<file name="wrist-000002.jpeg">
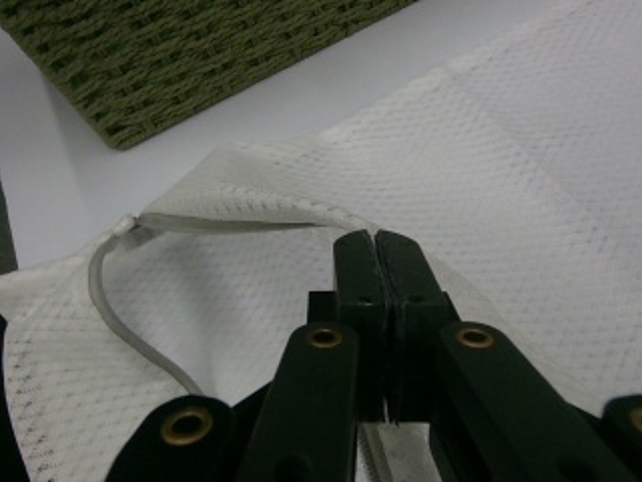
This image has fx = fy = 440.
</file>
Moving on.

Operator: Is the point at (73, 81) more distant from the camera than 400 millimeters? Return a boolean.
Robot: false
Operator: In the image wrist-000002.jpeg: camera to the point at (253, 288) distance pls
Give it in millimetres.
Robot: The depth is 231 millimeters.
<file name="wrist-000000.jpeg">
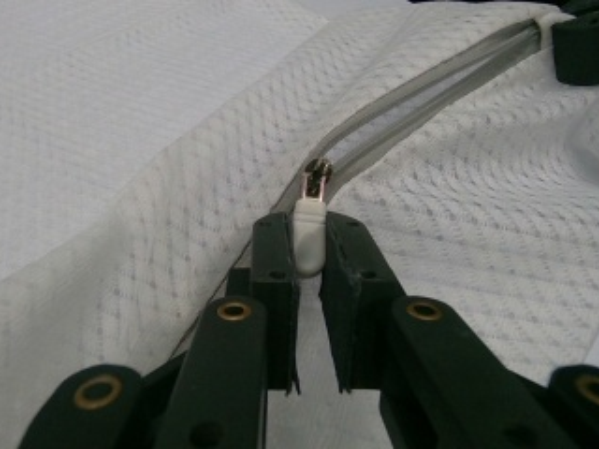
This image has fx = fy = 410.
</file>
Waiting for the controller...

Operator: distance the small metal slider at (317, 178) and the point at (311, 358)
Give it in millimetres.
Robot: Around 54 millimeters.
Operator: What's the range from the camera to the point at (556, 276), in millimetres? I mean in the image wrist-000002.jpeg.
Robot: Its depth is about 208 millimeters.
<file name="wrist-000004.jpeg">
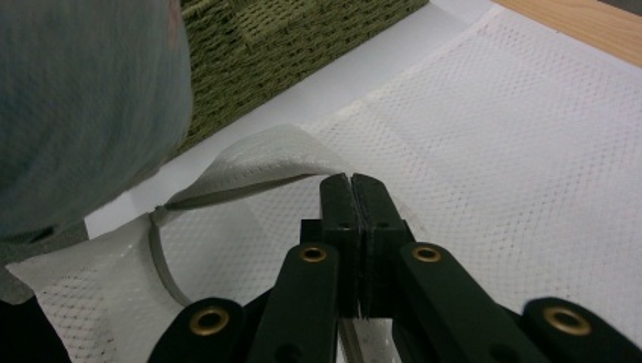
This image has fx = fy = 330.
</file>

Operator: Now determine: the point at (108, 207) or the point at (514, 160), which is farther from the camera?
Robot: The point at (108, 207) is the farther one.
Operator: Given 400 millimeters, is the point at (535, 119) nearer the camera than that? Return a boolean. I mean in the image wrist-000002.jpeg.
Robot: true
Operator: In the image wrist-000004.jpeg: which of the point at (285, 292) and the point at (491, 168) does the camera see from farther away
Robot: The point at (491, 168) lies farther out.
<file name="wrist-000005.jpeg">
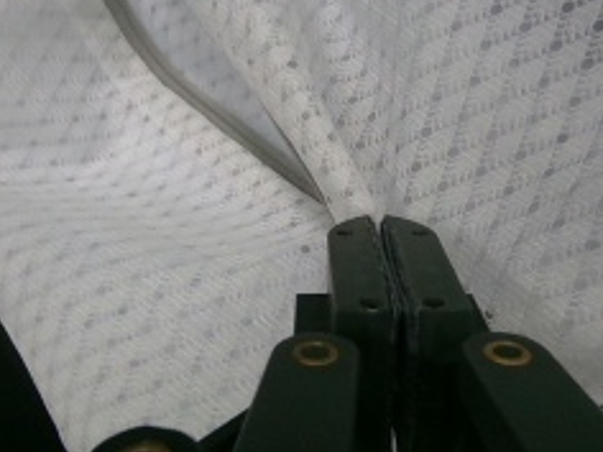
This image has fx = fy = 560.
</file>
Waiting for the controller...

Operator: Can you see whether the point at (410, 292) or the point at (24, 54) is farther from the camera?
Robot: I think the point at (24, 54).
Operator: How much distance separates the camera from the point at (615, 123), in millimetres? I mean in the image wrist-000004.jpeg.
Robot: Approximately 270 millimeters.
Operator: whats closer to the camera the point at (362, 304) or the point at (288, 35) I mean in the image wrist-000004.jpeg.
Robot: I'd say the point at (362, 304).
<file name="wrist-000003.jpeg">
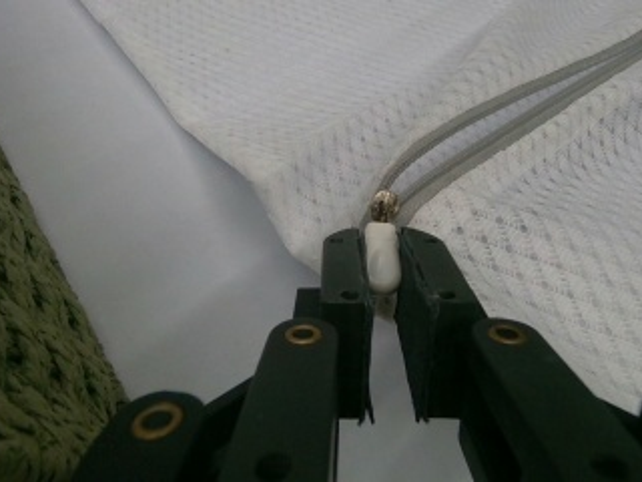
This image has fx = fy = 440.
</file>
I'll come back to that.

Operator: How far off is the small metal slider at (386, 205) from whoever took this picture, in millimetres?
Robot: Somewhere near 141 millimeters.
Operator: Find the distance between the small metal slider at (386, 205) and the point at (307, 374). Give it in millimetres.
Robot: My estimate is 87 millimeters.
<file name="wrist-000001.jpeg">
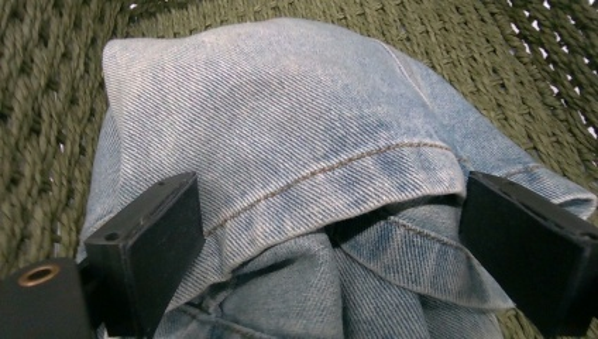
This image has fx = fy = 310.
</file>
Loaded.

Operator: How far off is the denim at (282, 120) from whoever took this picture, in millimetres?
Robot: The camera is 88 millimeters from the denim at (282, 120).
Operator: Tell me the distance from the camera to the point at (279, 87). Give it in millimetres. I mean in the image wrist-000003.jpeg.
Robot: Around 210 millimeters.
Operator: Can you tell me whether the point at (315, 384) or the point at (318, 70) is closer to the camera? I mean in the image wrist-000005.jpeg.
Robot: It's the point at (315, 384).
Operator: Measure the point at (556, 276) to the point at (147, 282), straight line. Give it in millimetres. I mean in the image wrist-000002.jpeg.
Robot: About 214 millimeters.
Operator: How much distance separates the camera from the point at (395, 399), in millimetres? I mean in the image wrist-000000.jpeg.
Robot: 70 millimeters, roughly.
